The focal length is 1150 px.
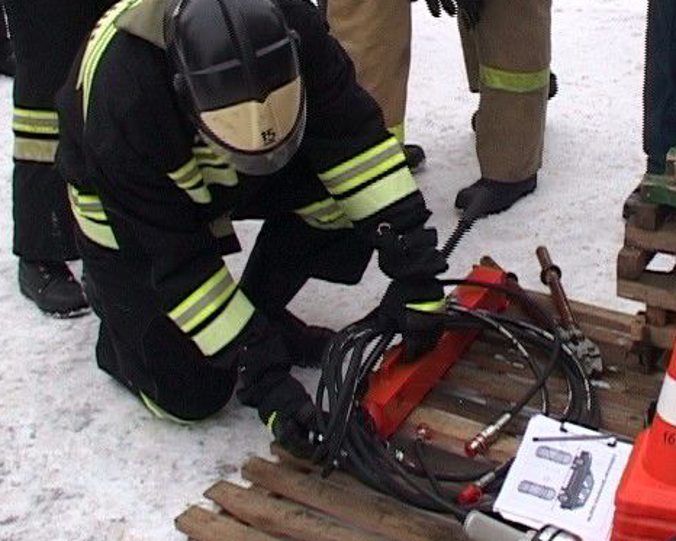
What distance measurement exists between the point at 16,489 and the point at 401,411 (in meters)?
0.98

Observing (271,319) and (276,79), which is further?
(271,319)

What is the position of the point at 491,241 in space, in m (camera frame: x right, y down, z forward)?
(0.53, -0.10, 3.93)

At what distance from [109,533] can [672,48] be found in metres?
2.18

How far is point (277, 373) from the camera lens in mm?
2795

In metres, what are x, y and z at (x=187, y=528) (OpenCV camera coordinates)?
(-0.34, 0.59, 2.67)

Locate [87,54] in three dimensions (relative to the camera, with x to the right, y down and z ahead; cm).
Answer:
(-62, -53, 288)

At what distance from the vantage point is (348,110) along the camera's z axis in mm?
2880

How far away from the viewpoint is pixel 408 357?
302 cm

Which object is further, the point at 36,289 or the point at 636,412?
the point at 36,289

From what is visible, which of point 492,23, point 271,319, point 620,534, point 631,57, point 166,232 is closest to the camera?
point 620,534

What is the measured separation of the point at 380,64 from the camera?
12.5 feet

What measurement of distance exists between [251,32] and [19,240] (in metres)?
1.63

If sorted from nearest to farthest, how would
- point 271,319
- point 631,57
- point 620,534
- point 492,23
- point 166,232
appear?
1. point 620,534
2. point 166,232
3. point 271,319
4. point 492,23
5. point 631,57

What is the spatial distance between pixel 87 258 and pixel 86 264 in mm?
34

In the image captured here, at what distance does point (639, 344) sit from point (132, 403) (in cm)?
140

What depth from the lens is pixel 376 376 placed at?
2.97 m

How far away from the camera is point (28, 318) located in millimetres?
3727

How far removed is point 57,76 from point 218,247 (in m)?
0.99

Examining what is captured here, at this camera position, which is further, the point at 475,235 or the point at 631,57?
the point at 631,57

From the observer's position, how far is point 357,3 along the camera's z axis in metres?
3.71

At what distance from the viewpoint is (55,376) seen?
3.41 metres

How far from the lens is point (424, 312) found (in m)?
2.97
